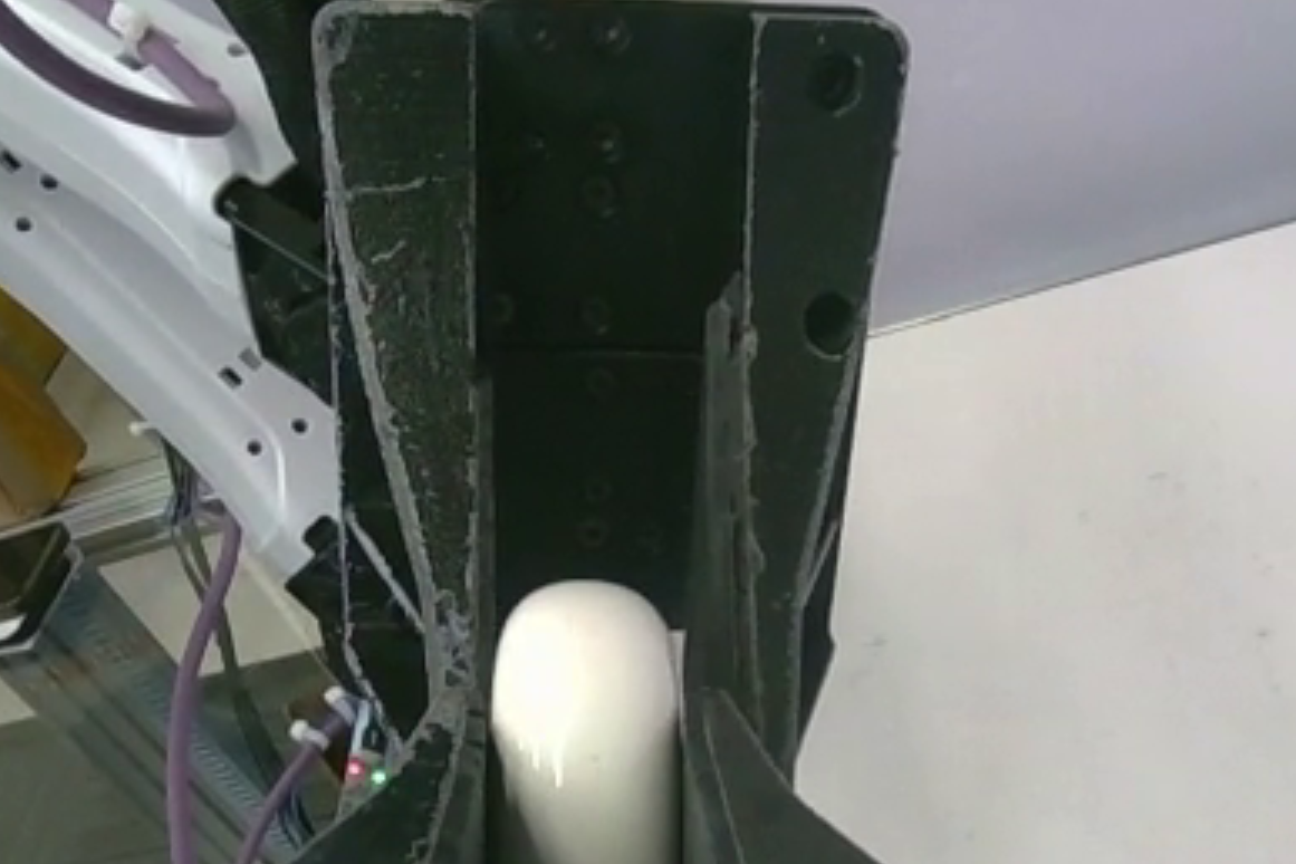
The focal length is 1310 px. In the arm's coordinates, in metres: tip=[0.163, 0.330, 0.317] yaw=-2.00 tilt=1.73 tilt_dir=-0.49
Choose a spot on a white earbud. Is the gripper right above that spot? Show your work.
White earbud: at (587, 701)
Going straight down, the gripper lands at: (592, 716)
Offset right in the image: about 0.005 m
Offset up in the image: about -0.013 m
Image right, in the arm's axes = (cos(yaw), sin(yaw)) = (cos(-2.00), sin(-2.00)) = (-0.416, -0.909)
Image up, in the arm's axes = (-sin(yaw), cos(yaw)) = (0.909, -0.416)
Move = offset right * image right + offset up * image up = 0.005 * (-0.416, -0.909) + (-0.013) * (0.909, -0.416) = (-0.014, 0.001) m
Target = tip + move = (0.163, 0.330) + (-0.014, 0.001) = (0.149, 0.331) m
Distance to move = sqrt((-0.014)^2 + 0.001^2) = 0.014 m
Lined up (within 0.02 m)? 0.014 < 0.02, so yes
